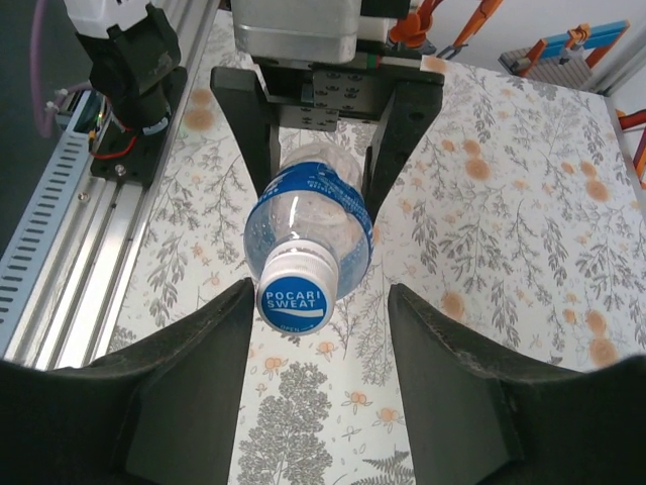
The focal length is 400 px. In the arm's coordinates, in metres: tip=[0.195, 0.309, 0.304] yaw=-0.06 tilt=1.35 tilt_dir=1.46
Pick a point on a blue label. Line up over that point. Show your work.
Blue label: pixel (295, 305)
Going straight down, the gripper lands at: (320, 291)
Error right in the image ≈ -0.010 m
Error up in the image ≈ -0.005 m
Image right, in the arm's axes = (cos(yaw), sin(yaw)) = (cos(-0.06), sin(-0.06)) = (0.998, -0.060)
Image up, in the arm's axes = (-sin(yaw), cos(yaw)) = (0.060, 0.998)
Move = error right × image right + error up × image up = -0.010 × (0.998, -0.060) + (-0.005) × (0.060, 0.998) = (-0.010, -0.004) m
Goal = tip + move = (0.195, 0.309) + (-0.010, -0.004) = (0.185, 0.305) m
Length of the move = √((-0.010)² + (-0.004)²) = 0.011 m
Lined up before the move (within 0.02 m)? 0.011 < 0.02, so yes
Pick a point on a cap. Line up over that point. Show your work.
Cap: pixel (299, 278)
Going straight down, the gripper lands at: (320, 291)
Error right in the image ≈ -0.009 m
Error up in the image ≈ 0.002 m
Image right, in the arm's axes = (cos(yaw), sin(yaw)) = (cos(-0.06), sin(-0.06)) = (0.998, -0.060)
Image up, in the arm's axes = (-sin(yaw), cos(yaw)) = (0.060, 0.998)
Move = error right × image right + error up × image up = -0.009 × (0.998, -0.060) + 0.002 × (0.060, 0.998) = (-0.009, 0.003) m
Goal = tip + move = (0.195, 0.309) + (-0.009, 0.003) = (0.186, 0.312) m
Length of the move = √((-0.009)² + 0.003²) = 0.009 m
Lined up before the move (within 0.02 m)? 0.009 < 0.02, so yes
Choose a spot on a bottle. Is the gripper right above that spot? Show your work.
Bottle: pixel (308, 229)
Going straight down, the gripper lands at: (320, 291)
Error right in the image ≈ -0.004 m
Error up in the image ≈ 0.032 m
Image right, in the arm's axes = (cos(yaw), sin(yaw)) = (cos(-0.06), sin(-0.06)) = (0.998, -0.060)
Image up, in the arm's axes = (-sin(yaw), cos(yaw)) = (0.060, 0.998)
Move = error right × image right + error up × image up = -0.004 × (0.998, -0.060) + 0.032 × (0.060, 0.998) = (-0.002, 0.032) m
Goal = tip + move = (0.195, 0.309) + (-0.002, 0.032) = (0.193, 0.341) m
Length of the move = √((-0.002)² + 0.032²) = 0.032 m
Lined up (within 0.02 m)? 0.032 ≥ 0.02, so no
